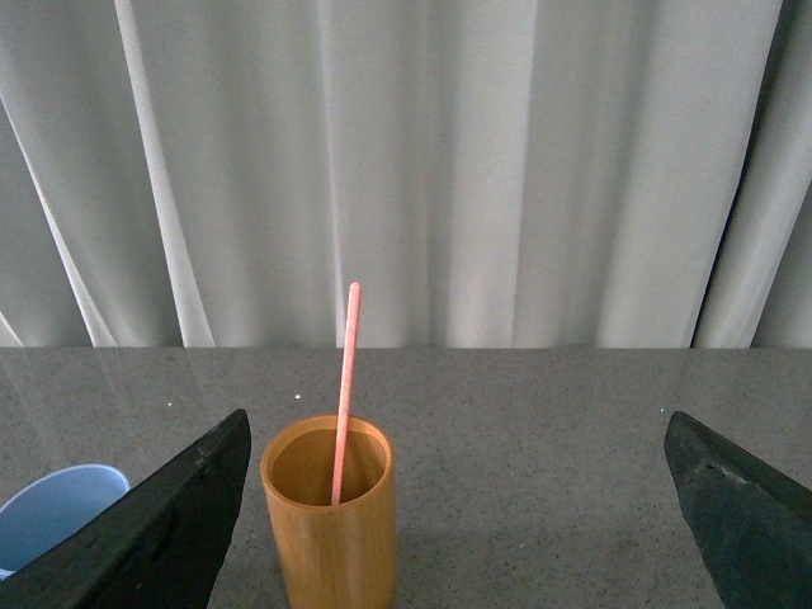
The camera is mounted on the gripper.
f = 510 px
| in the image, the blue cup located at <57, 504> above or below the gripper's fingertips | Below. |
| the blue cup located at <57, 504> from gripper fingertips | 0.343 m. |
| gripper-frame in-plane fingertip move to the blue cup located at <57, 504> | Left 0.237 m, down 0.204 m. |
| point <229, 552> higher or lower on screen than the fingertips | Lower. |
